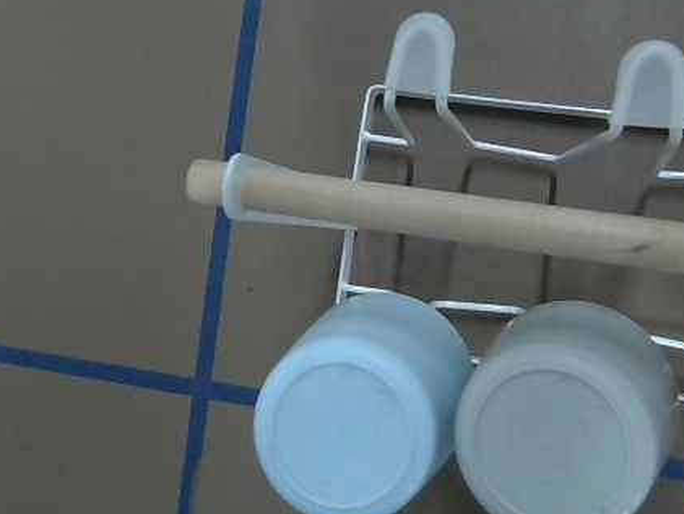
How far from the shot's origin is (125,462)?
0.424m

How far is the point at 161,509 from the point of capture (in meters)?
0.419

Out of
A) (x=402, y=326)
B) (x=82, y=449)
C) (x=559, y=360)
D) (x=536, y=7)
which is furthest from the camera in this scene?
(x=82, y=449)

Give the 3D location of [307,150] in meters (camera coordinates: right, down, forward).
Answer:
(-0.018, -0.057, 0.400)

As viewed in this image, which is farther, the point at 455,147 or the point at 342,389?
the point at 455,147

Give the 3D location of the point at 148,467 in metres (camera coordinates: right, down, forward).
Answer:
(-0.105, 0.114, 0.421)

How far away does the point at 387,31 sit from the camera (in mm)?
389

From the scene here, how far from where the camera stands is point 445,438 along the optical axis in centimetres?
23.4

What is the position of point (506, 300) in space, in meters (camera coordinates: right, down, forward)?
(0.082, 0.021, 0.373)

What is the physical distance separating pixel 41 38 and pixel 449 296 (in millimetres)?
280

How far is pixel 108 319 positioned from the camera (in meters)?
0.428

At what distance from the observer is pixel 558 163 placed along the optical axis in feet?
1.205

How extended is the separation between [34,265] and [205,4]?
17.8cm

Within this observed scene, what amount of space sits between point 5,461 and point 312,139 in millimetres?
254

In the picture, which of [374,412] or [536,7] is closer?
[374,412]

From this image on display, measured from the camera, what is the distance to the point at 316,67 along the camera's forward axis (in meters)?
0.399

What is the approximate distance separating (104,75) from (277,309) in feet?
0.551

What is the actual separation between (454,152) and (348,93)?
0.065 m

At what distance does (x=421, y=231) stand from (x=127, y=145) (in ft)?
0.860

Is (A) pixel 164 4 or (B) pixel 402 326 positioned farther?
(A) pixel 164 4

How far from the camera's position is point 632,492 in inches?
8.27

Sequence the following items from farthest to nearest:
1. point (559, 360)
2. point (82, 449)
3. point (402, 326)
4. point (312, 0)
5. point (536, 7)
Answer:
point (82, 449)
point (312, 0)
point (536, 7)
point (402, 326)
point (559, 360)

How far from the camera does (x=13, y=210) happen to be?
443 mm
